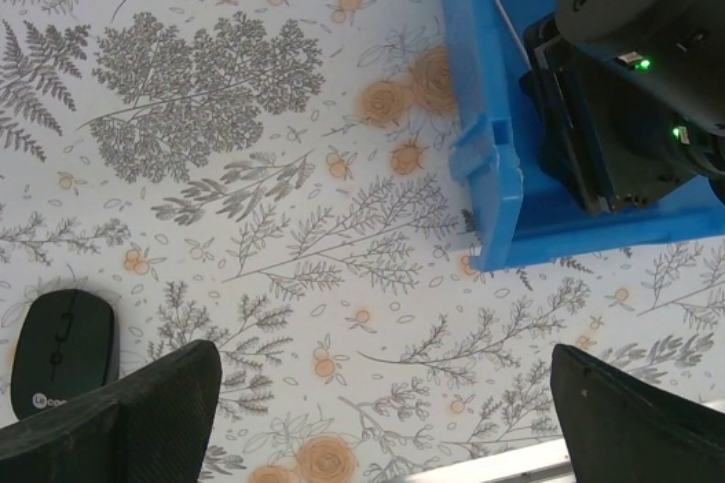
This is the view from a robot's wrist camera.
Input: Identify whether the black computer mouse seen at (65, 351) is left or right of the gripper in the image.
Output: Left, judging by the image.
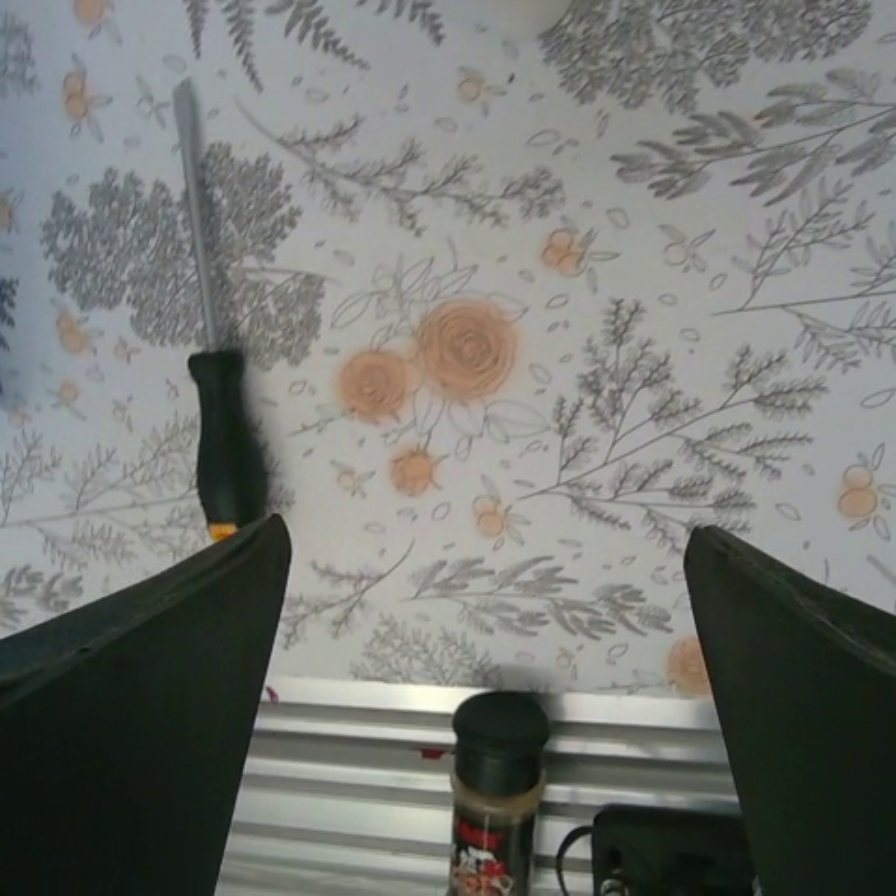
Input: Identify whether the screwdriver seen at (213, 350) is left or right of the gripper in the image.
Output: Left, judging by the image.
